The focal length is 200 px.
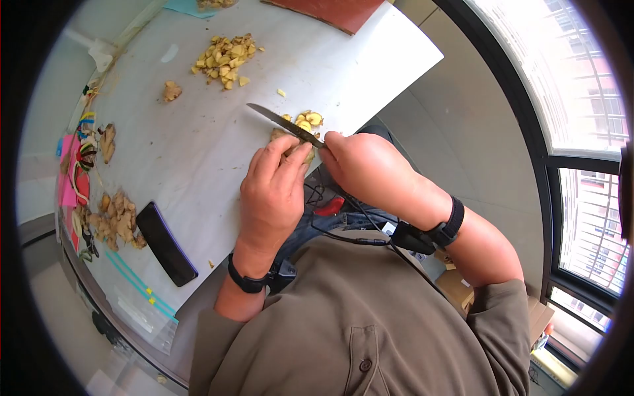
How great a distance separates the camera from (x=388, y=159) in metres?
0.23

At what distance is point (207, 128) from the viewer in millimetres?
273

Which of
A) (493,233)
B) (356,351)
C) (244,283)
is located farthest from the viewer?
(244,283)

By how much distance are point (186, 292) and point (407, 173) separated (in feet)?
1.45

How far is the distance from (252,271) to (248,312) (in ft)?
0.31

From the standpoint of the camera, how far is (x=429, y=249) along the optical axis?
266 millimetres

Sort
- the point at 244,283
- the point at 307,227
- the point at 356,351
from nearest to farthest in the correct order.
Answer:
1. the point at 356,351
2. the point at 244,283
3. the point at 307,227

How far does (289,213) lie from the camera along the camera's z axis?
0.24 meters

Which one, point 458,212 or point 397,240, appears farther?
point 397,240

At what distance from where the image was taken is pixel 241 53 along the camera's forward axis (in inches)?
9.79

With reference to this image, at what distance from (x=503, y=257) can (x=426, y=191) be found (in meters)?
0.16

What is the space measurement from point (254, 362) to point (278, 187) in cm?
20.8

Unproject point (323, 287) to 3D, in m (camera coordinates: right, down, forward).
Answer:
(-0.004, 0.133, 0.267)

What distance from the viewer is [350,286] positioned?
0.814 ft

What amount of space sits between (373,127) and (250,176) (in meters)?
0.46

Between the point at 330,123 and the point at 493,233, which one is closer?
the point at 493,233

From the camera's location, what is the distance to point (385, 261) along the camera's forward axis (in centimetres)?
30.1

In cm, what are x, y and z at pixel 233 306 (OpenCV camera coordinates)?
(-15.9, 19.3, 28.3)

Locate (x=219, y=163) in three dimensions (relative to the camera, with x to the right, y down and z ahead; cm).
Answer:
(-16.7, -4.8, 28.3)

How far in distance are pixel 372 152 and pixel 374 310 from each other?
0.601 ft

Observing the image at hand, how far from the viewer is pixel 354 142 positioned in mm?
237

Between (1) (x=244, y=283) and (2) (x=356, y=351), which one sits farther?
(1) (x=244, y=283)

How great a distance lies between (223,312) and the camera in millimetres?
285
